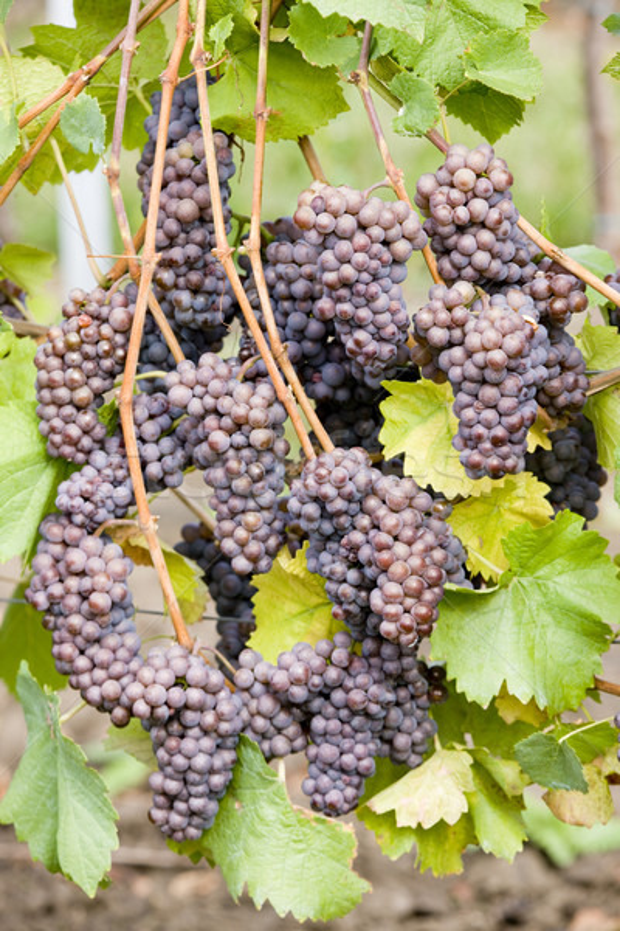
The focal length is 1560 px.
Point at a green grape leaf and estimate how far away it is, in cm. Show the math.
Location: (533, 619)
Edges: (468, 697), (602, 537)
Size in the image = √((602 − 468)² + (697 − 537)²) = 209 px
Actual size ≈ 10.7 cm
Distance from the camera = focal length × actual size ÷ size in the image = 1560 × 10.7 ÷ 209 = 79.9 cm
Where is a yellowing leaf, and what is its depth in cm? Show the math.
Location: (498, 520)
Edges: (467, 564), (537, 478)
Size in the image = √((537 − 467)² + (564 − 478)²) = 111 px
Actual size ≈ 5.9 cm
Distance from the camera = focal length × actual size ÷ size in the image = 1560 × 5.9 ÷ 111 = 82.9 cm
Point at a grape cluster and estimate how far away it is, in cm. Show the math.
Location: (188, 218)
Edges: (179, 87), (210, 345)
Size in the image = √((210 − 179)² + (345 − 87)²) = 260 px
Actual size ≈ 13.5 cm
Distance from the camera = focal length × actual size ÷ size in the image = 1560 × 13.5 ÷ 260 = 81.0 cm
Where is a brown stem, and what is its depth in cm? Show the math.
Location: (382, 138)
Edges: (366, 24), (434, 281)
Size in the image = √((434 − 366)² + (281 − 24)²) = 266 px
Actual size ≈ 13.5 cm
Distance from the camera = focal length × actual size ÷ size in the image = 1560 × 13.5 ÷ 266 = 79.2 cm
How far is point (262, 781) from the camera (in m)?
0.799
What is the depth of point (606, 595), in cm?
79.5
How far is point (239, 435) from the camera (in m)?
0.763
